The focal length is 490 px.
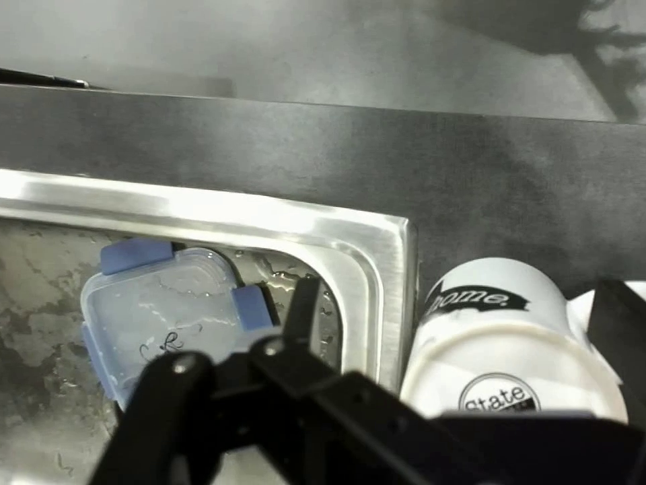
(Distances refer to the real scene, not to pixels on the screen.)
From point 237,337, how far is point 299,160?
9.29 inches

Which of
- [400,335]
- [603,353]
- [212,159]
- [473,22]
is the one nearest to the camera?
[603,353]

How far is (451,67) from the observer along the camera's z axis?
1.07m

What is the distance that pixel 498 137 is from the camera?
0.27 metres

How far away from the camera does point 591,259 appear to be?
0.27 metres

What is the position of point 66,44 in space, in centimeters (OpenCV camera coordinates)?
(-64.1, -50.0, 131.0)

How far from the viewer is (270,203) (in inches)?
12.31

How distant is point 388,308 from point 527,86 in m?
0.93

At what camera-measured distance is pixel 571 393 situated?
0.17m

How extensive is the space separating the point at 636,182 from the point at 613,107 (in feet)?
2.98

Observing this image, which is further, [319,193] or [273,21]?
[273,21]

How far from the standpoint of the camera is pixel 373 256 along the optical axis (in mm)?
294

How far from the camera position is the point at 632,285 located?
0.23m

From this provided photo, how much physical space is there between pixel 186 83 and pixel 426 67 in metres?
0.59

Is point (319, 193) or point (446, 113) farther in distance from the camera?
point (319, 193)

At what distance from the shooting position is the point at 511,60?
1.04m

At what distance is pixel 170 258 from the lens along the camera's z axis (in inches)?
19.04

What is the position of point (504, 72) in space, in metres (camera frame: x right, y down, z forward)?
(0.395, -0.371, 1.045)

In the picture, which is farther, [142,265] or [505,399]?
[142,265]

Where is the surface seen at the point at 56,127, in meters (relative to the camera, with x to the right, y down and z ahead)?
(-0.178, -0.077, 0.349)

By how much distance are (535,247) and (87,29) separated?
1.35 metres

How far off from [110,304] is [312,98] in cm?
79.8

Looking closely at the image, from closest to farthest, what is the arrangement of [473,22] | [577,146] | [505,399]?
[505,399]
[577,146]
[473,22]
